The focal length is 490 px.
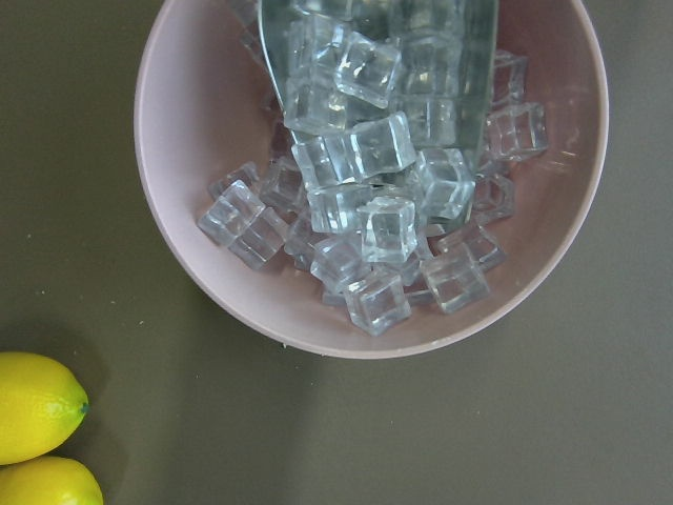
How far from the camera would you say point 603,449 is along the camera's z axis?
11.81 inches

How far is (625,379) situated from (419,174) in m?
0.196

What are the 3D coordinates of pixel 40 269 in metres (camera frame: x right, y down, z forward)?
(-0.205, 0.013, 0.336)

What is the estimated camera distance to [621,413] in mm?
297

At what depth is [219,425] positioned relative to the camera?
12.97 inches

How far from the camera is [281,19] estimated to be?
217 mm

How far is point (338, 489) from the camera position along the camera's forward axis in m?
0.323

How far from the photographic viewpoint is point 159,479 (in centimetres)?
33.8

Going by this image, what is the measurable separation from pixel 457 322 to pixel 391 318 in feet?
0.105

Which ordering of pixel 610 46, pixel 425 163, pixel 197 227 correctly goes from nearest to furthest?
pixel 425 163 → pixel 197 227 → pixel 610 46

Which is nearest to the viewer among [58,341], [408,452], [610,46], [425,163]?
[425,163]

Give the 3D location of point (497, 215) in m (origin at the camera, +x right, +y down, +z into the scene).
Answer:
(0.084, -0.019, 0.255)

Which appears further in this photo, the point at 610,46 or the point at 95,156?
the point at 95,156

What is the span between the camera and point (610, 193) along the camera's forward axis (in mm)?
287

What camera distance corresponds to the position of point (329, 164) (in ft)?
0.711

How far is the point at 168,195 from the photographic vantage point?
231mm

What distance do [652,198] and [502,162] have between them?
0.107 metres

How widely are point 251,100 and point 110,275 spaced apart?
0.155 meters

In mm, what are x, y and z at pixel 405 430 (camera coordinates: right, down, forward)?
(44, 116, 314)

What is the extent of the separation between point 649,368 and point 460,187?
187 mm

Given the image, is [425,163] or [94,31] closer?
[425,163]

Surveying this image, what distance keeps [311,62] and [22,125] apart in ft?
0.761

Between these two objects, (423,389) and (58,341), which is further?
(58,341)
